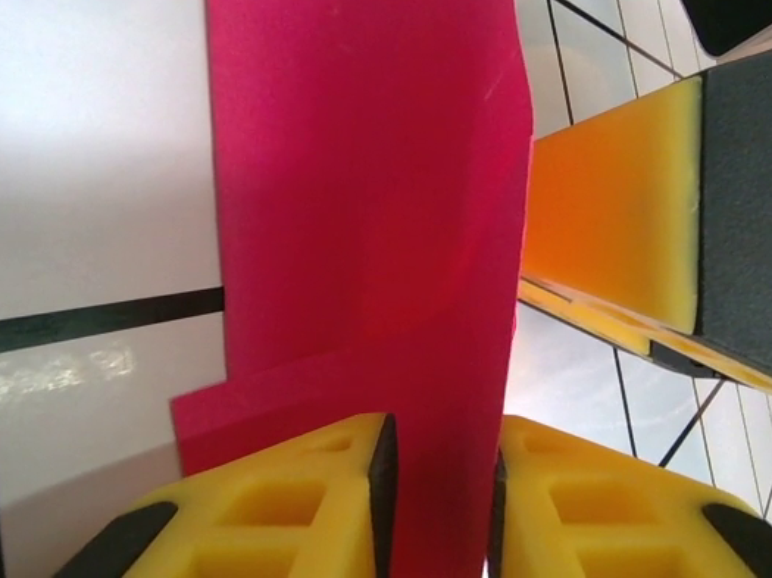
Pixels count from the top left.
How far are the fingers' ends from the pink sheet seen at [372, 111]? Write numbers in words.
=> Seven centimetres
